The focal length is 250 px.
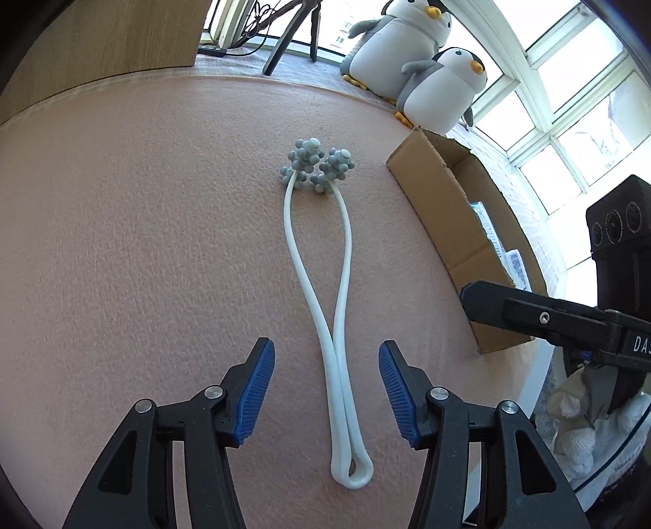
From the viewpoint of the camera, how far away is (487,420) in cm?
6.1

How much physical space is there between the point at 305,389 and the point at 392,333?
0.08 meters

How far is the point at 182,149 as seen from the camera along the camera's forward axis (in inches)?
6.44

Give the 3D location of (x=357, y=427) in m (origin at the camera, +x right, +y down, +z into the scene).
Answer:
(0.019, 0.094, 0.136)

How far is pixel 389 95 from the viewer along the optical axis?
0.41 m

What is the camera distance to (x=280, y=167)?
20.0 cm

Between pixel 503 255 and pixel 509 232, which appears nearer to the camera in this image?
pixel 503 255

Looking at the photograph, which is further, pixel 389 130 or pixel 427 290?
pixel 389 130

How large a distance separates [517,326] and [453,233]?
0.12 meters

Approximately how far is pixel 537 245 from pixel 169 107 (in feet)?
3.06

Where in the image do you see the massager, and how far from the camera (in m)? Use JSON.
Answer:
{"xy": [326, 285], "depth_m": 0.173}

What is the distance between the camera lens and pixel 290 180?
0.19 m

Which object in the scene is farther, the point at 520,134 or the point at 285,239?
the point at 520,134

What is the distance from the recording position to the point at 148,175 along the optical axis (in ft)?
0.47

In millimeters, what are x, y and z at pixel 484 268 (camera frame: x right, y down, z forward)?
(149, -9, 205)

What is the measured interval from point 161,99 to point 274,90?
0.484 ft

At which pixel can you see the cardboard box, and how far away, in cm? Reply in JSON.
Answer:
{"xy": [444, 228], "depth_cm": 23.5}

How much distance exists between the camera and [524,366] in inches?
10.55

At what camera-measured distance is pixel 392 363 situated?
96mm
